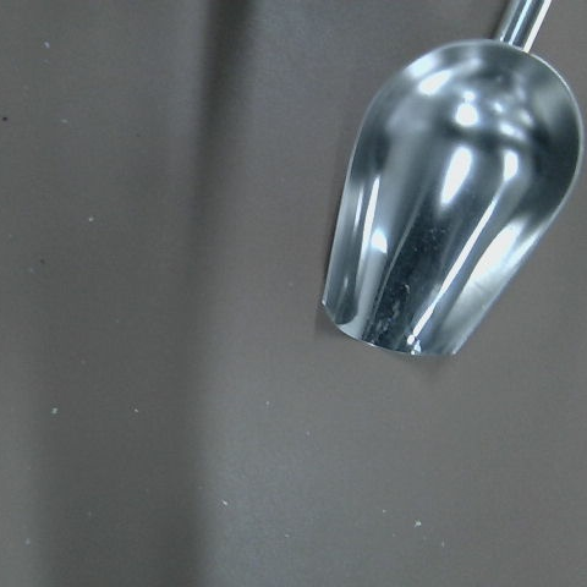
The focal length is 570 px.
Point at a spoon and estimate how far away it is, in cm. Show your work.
Pixel: (464, 165)
Opposite edges: (358, 138), (560, 205)
Apparent size = sqrt((560 - 358)^2 + (205 - 138)^2) = 213 px
Physical size ≈ 9.6 cm
Distance = focal length * physical size / apparent size = 570 * 9.6 / 213 = 25.7 cm
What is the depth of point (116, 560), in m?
0.305
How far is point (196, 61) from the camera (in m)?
0.288
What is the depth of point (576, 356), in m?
0.293
